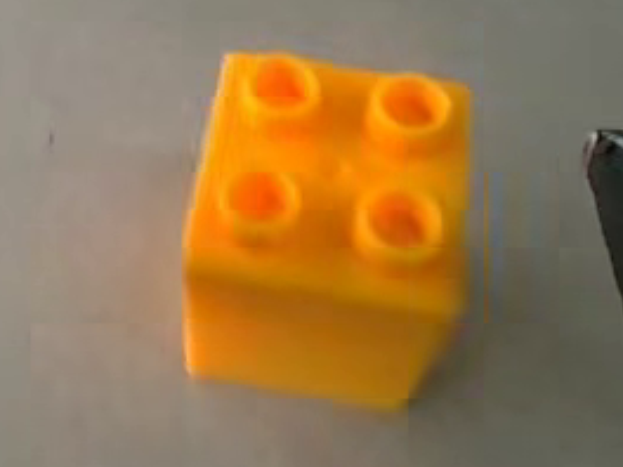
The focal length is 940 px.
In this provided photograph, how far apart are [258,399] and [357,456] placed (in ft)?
0.05

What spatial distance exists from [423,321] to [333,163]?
20mm

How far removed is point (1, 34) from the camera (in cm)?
15.2

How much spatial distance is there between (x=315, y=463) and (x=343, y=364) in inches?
0.56

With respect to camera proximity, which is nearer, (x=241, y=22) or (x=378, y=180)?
(x=378, y=180)

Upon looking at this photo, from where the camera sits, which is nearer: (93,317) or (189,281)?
(189,281)

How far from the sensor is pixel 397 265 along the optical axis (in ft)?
0.34

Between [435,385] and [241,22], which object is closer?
[435,385]

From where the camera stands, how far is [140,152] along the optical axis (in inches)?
5.63

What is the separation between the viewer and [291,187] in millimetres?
105

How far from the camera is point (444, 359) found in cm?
12.9

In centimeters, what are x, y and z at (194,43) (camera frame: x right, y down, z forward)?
(-2.0, -3.2, 15.5)

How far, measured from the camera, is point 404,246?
10.4cm

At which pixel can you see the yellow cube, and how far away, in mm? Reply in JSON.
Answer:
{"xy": [331, 229], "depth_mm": 105}

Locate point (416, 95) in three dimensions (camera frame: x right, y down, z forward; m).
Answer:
(0.012, -0.016, 0.112)

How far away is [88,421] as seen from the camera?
0.399ft

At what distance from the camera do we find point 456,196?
0.352 ft

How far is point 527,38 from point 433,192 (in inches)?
2.54
